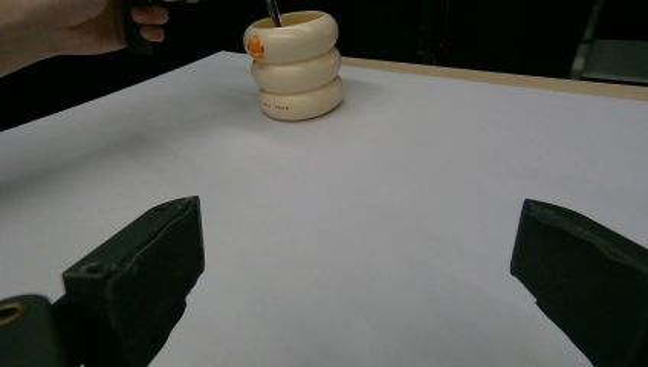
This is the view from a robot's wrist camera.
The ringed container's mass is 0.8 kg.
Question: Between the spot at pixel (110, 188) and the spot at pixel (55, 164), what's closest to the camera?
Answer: spot at pixel (110, 188)

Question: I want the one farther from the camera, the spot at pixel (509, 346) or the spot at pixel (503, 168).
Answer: spot at pixel (503, 168)

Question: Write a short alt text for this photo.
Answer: A cream ringed container stands on a white table in front of an open dark gripper, with a hand at the upper left.

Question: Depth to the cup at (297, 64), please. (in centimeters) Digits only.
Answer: 34.0

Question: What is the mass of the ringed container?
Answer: The ringed container's mass is 0.8 kg.

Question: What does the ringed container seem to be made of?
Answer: It seems to be made of glossy ceramic or plastic.

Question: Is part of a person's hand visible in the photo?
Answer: Yes, part of a hand is visible at the upper left.

